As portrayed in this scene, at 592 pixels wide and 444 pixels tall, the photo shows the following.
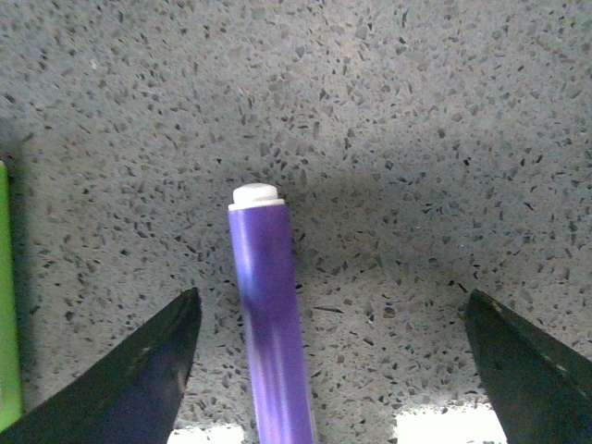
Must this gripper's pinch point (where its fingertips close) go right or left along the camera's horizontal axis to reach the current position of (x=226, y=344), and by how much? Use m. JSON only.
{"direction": "left", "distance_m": 0.029}

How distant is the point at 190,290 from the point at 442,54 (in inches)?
3.71

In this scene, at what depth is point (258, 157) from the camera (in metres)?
0.10

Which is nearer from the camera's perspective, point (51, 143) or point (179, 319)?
point (179, 319)

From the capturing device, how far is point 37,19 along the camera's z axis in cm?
10.5

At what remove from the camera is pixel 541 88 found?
0.10 metres

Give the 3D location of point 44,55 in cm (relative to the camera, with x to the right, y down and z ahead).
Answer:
(-7.2, -4.9, 10.5)

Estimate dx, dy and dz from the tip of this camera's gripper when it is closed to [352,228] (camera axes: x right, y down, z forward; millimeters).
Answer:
(7, -21, 2)

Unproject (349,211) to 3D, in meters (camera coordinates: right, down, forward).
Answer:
(0.015, -0.005, 0.103)

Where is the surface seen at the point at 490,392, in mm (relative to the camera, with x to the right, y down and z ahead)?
(49, 42, 93)

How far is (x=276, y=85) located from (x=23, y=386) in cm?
11.5

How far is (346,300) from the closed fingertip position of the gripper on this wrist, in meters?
0.006

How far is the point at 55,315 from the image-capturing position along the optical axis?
10.8 centimetres

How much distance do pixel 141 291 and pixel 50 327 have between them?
30 mm

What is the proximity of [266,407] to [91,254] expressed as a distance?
66 millimetres

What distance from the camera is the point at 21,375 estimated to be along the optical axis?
0.11 metres

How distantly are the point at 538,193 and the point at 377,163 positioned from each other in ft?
0.15

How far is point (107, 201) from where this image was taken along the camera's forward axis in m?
0.11

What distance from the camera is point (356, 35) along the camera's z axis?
10.1 cm

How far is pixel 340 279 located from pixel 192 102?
65 mm

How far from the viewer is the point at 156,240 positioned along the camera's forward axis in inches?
4.16

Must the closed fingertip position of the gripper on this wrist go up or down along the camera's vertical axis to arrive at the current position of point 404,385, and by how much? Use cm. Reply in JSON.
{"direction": "down", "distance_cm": 2.3}

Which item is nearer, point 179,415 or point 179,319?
point 179,319

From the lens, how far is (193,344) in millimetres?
99
